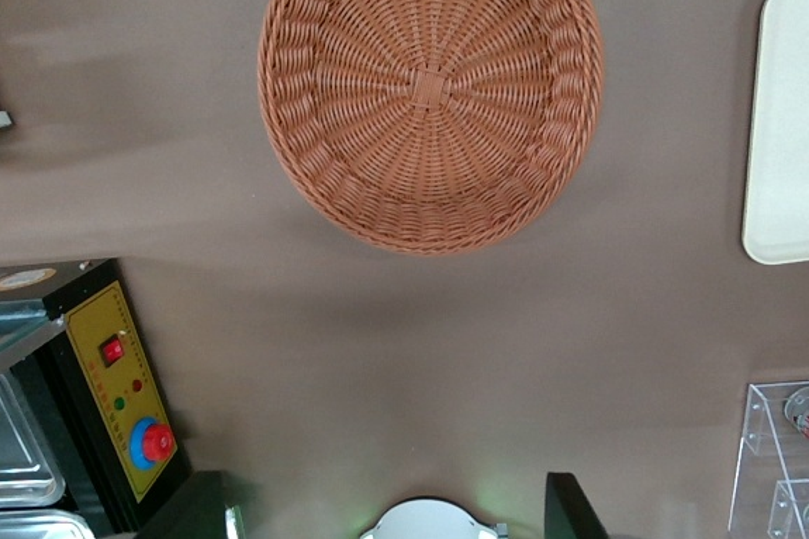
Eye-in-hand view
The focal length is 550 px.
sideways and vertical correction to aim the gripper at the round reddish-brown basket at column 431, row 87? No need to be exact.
right 2 centimetres; up 19 centimetres
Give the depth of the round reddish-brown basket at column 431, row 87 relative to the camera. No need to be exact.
roughly 50 centimetres
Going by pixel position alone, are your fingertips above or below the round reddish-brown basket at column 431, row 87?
below
